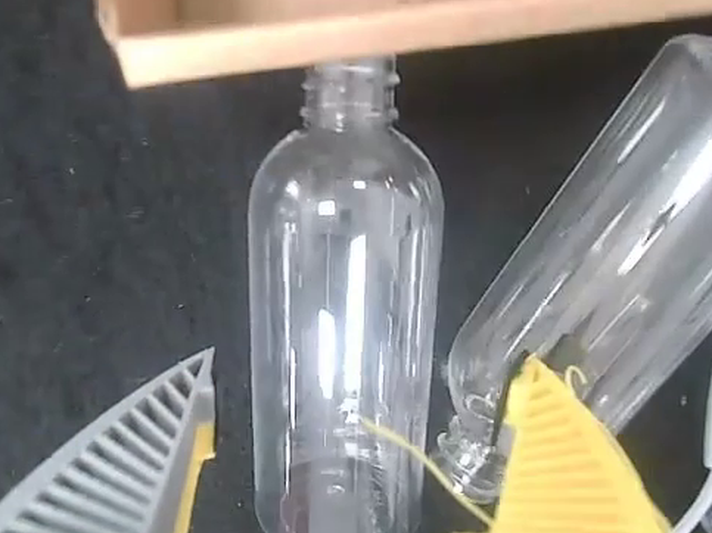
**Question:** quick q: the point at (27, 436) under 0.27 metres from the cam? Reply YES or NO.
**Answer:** YES.

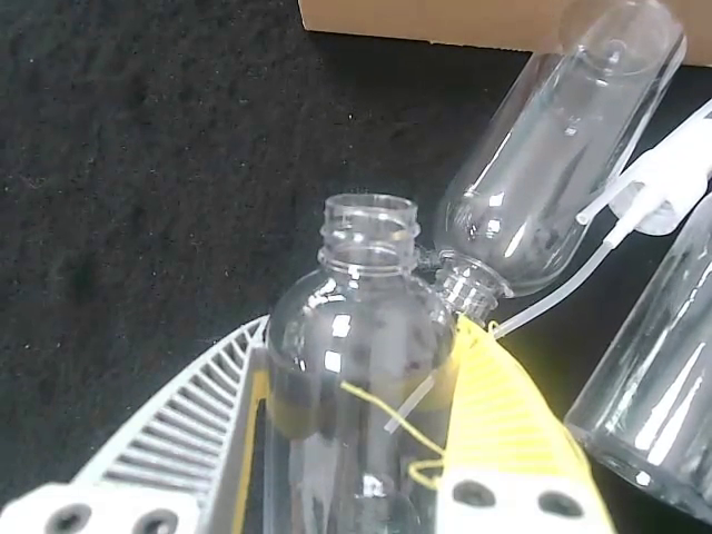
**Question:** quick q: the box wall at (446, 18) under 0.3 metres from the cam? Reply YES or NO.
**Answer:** YES.

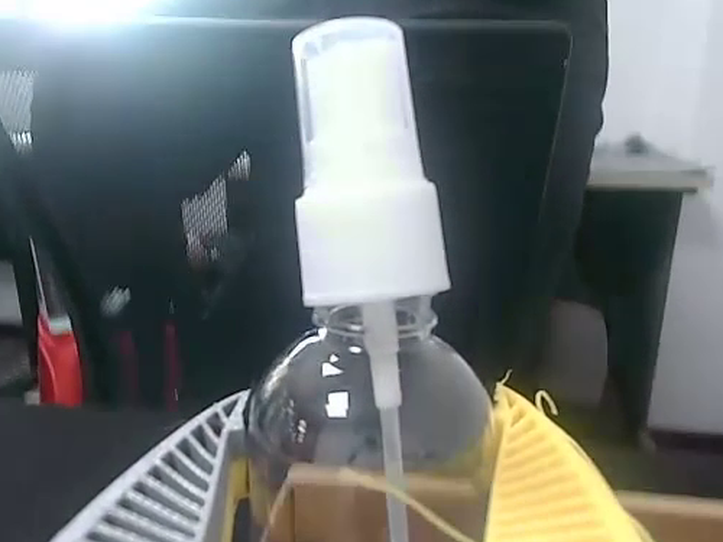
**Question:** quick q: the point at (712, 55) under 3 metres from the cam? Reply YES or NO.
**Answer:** YES.

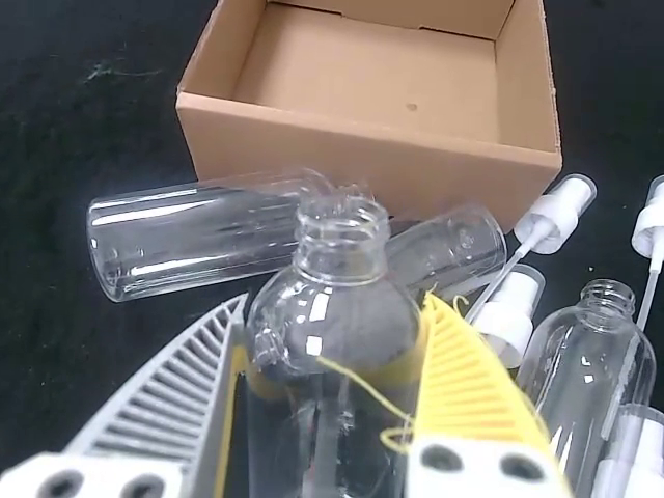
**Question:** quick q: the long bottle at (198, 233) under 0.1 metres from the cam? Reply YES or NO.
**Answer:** NO.

